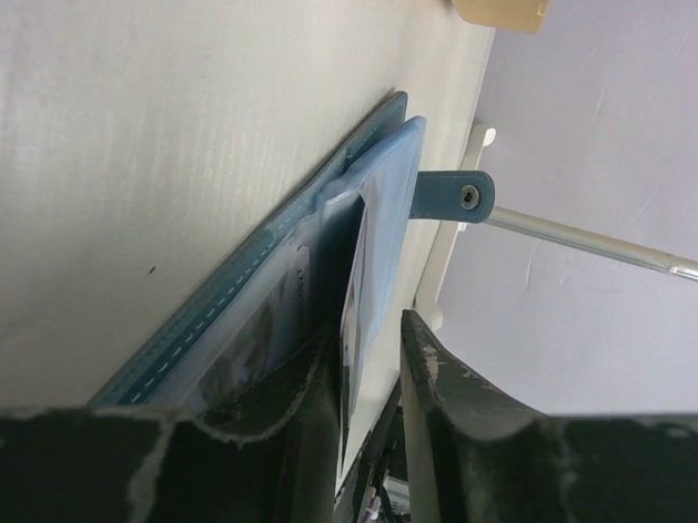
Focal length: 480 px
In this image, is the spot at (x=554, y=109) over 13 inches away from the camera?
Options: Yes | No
Yes
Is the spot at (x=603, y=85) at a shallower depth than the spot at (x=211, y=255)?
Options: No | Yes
No
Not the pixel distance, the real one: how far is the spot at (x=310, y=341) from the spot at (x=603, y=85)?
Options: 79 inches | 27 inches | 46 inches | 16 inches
27 inches
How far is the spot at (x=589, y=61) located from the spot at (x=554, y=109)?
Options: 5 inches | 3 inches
3 inches
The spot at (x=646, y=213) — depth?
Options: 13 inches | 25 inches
25 inches
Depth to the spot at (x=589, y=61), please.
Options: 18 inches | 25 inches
25 inches
